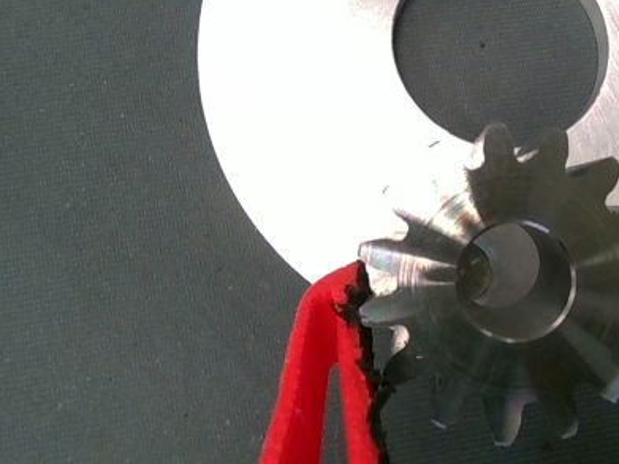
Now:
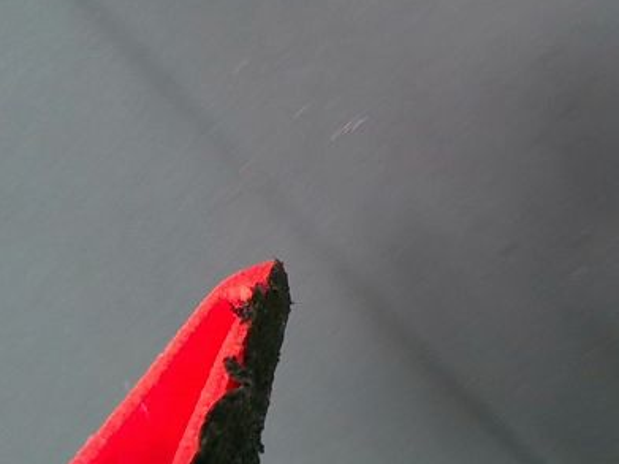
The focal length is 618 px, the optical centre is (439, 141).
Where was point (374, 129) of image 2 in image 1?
out of view
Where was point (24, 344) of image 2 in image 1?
out of view
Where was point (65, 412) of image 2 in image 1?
out of view
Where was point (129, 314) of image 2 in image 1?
out of view
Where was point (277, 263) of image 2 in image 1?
on the gripper
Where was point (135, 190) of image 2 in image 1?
out of view
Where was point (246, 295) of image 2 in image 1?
on the gripper
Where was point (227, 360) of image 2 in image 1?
on the gripper
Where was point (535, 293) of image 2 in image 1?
out of view
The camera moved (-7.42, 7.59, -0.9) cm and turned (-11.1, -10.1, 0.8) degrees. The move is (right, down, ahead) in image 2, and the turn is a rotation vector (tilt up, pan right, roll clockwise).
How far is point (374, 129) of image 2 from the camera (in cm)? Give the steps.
In image 1: out of view, so can't triangulate
Depth ≈ 15.6 cm
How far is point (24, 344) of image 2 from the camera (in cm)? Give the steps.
In image 1: out of view, so can't triangulate
Depth ≈ 16.5 cm
